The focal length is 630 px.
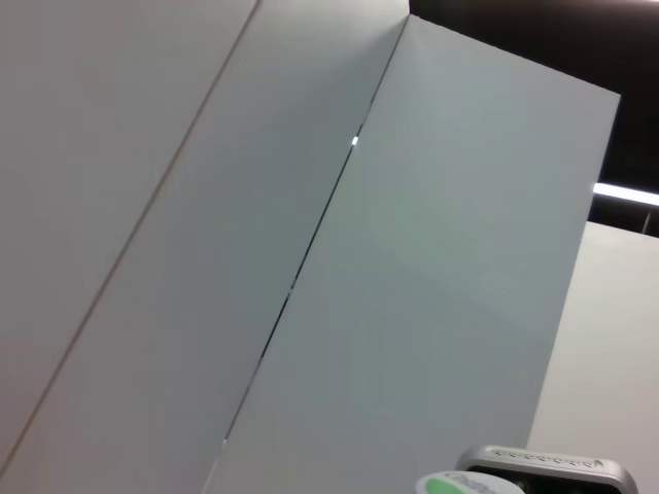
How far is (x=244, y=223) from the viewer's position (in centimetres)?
74.0

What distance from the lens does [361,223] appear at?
986mm

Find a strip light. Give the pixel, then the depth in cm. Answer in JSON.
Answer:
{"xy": [625, 191], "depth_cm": 413.3}

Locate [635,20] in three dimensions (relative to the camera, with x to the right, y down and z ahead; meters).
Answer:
(1.605, -1.180, 3.243)

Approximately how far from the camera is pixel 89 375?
546 mm

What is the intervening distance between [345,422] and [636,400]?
7.511 ft

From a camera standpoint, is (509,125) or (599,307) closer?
(509,125)

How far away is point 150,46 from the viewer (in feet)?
1.647

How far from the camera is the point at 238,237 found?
2.402 feet

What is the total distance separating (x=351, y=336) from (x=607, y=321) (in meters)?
2.366

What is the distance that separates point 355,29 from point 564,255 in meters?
0.472

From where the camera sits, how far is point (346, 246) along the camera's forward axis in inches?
38.27

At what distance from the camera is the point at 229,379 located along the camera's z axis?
0.829 metres

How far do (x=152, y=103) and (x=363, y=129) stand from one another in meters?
0.564

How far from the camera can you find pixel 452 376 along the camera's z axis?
0.916 meters

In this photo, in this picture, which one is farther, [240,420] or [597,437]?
[597,437]

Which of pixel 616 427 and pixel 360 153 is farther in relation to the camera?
pixel 616 427

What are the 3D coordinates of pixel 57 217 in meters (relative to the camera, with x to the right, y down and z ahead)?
(-0.193, -0.023, 0.460)
